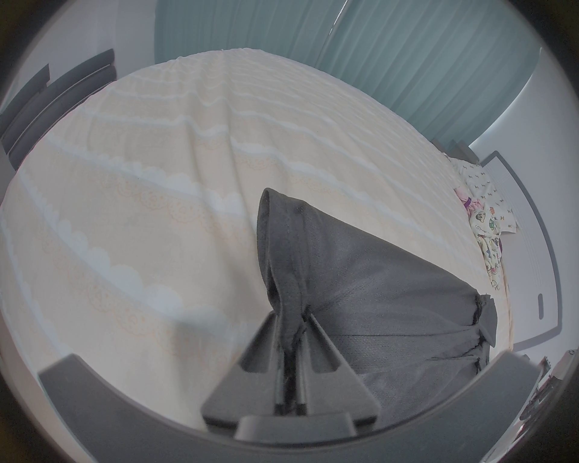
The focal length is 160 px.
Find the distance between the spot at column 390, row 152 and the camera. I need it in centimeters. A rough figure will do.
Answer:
28 cm
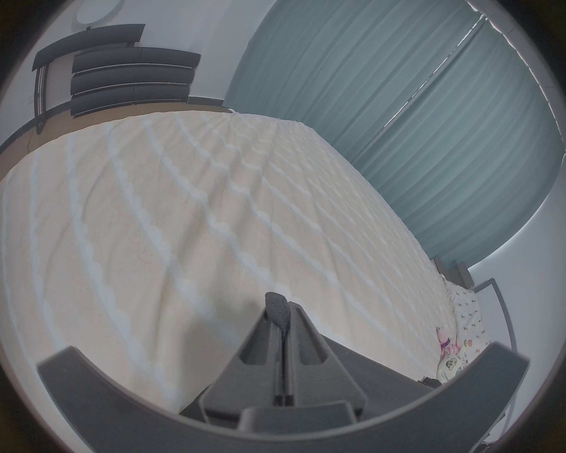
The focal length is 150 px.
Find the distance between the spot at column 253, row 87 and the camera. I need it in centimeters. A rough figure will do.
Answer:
129 cm
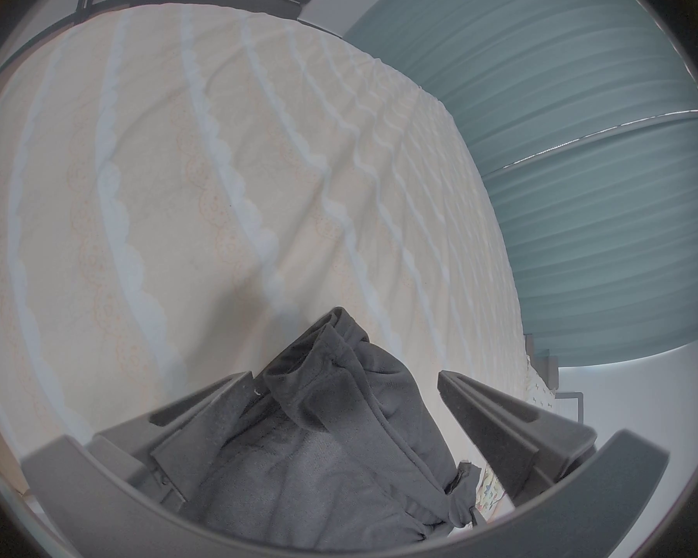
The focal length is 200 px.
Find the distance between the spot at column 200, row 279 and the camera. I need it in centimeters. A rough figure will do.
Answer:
10 cm
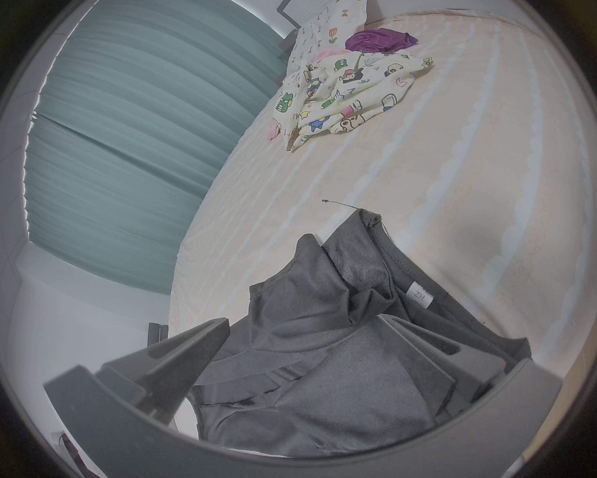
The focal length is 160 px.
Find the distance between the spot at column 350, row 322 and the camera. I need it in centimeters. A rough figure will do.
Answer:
12 cm
